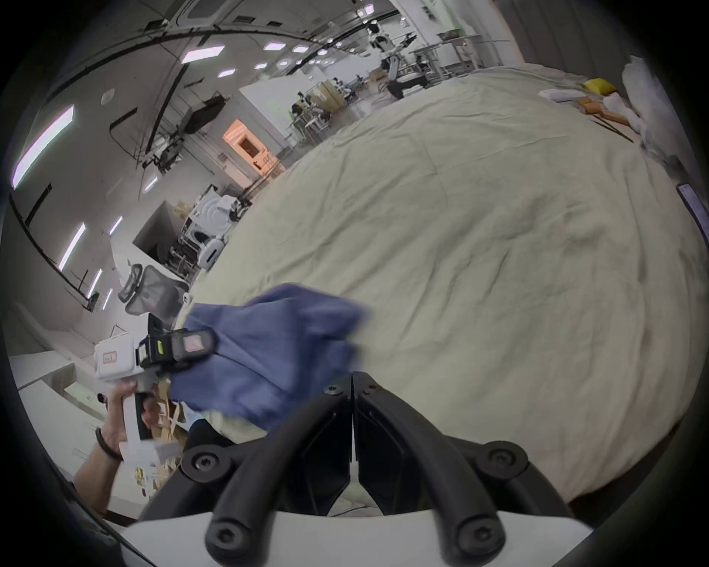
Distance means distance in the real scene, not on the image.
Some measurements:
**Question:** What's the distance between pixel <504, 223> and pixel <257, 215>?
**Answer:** 827 mm

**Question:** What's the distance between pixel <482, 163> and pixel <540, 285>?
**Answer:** 188 mm

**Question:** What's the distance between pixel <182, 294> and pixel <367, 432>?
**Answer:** 2114 mm

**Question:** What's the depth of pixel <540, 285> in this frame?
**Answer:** 120 mm

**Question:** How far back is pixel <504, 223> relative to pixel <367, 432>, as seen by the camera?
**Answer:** 86 mm

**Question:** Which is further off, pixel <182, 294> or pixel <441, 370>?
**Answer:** pixel <182, 294>

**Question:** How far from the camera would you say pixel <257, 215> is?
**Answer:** 755 mm

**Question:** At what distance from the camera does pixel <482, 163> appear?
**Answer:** 214 mm

